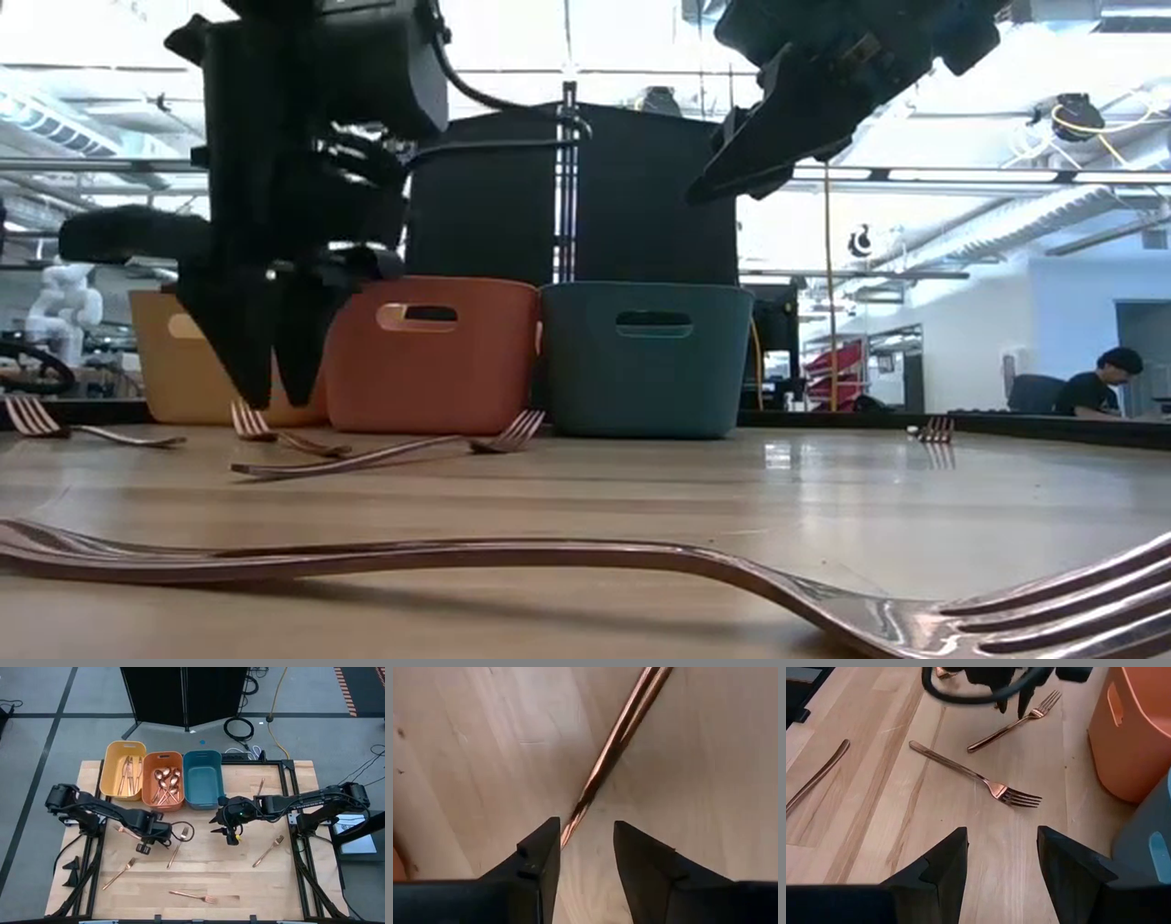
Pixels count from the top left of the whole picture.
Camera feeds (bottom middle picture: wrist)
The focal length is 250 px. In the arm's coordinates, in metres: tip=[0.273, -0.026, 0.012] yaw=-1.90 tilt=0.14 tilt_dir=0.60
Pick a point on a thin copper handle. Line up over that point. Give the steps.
Thin copper handle: at (618, 744)
Where the gripper would land: (594, 808)
Offset right in the picture: about 0.011 m
Offset up in the picture: about 0.036 m
Picture right, in the arm's axes = (cos(yaw), sin(yaw)) = (cos(-1.90), sin(-1.90)) = (-0.323, -0.946)
Picture up, in the arm's axes = (-sin(yaw), cos(yaw)) = (0.946, -0.323)
Move = offset right * picture right + offset up * picture up = 0.011 * (-0.323, -0.946) + 0.036 * (0.946, -0.323) = (0.031, -0.022) m
New position = tip + move = (0.273, -0.026) + (0.031, -0.022) = (0.304, -0.048) m
Distance to move = sqrt(0.031^2 + (-0.022)^2) = 0.038 m
Already lined up (within 0.02 m)? 0.038 >= 0.02, so no
